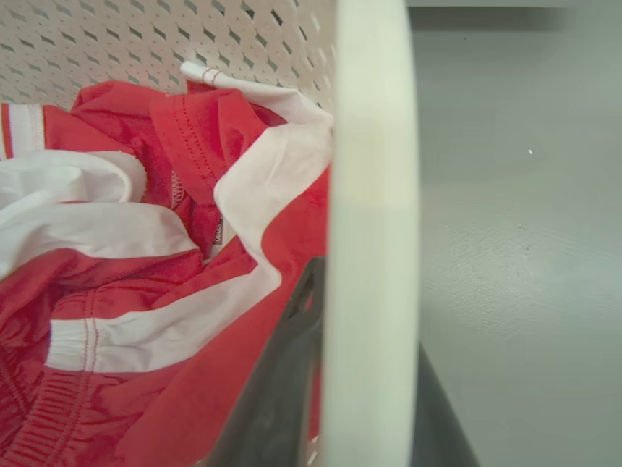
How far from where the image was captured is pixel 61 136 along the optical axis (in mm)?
185

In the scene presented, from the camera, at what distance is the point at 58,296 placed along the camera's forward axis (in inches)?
6.44

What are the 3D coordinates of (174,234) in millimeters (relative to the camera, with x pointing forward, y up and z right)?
(175, -1, -62)

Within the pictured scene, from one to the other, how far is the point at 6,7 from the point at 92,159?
0.093m

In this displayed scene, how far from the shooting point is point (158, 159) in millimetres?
193

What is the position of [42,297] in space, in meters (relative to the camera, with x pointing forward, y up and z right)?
(0.157, -0.026, -0.109)

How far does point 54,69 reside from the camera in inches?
8.24

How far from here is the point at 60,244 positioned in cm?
15.6

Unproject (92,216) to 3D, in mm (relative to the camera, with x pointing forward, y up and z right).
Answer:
(159, 7, -89)

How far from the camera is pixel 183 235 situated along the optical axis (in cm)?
17.9

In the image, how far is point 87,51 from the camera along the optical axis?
20.0 cm

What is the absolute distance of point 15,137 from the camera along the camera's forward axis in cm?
18.1

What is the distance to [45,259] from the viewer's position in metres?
0.152

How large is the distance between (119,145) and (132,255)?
0.200ft
